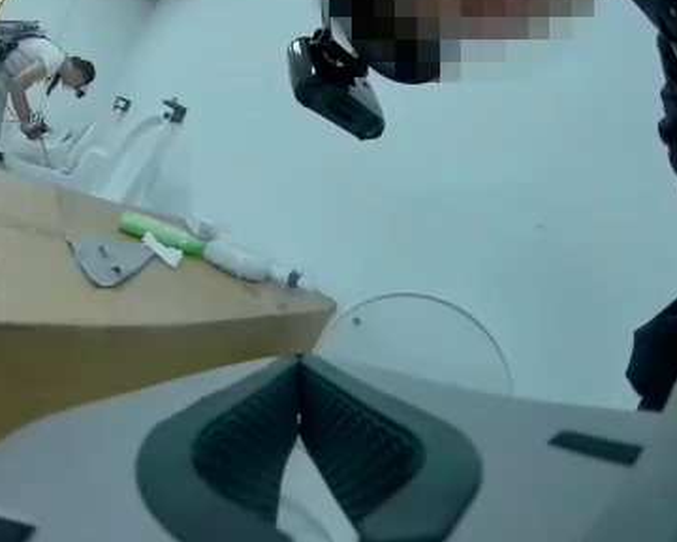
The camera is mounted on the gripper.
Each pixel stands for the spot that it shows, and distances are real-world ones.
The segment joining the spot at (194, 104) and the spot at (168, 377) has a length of 147.9 centimetres.
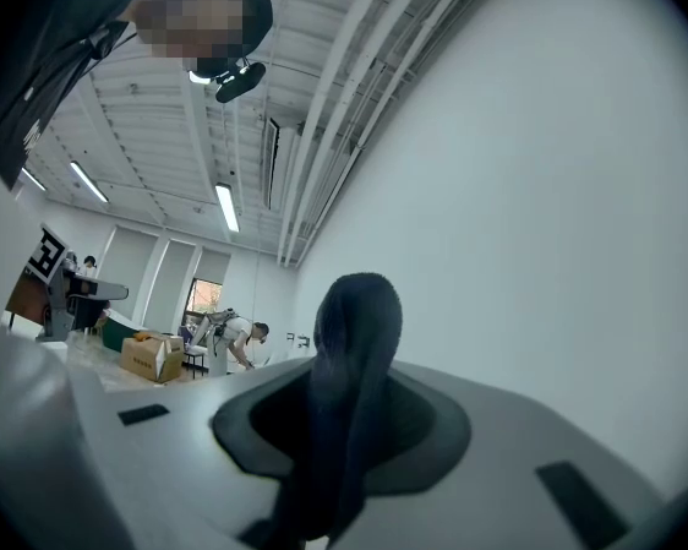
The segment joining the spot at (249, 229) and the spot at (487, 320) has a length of 392.6 centimetres.
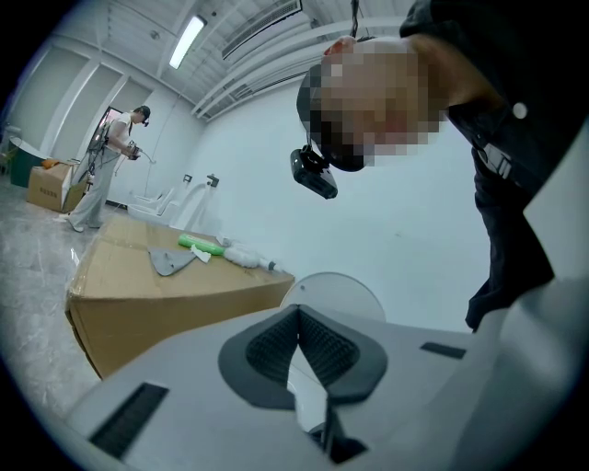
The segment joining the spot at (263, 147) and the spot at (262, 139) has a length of 13.8 centimetres.
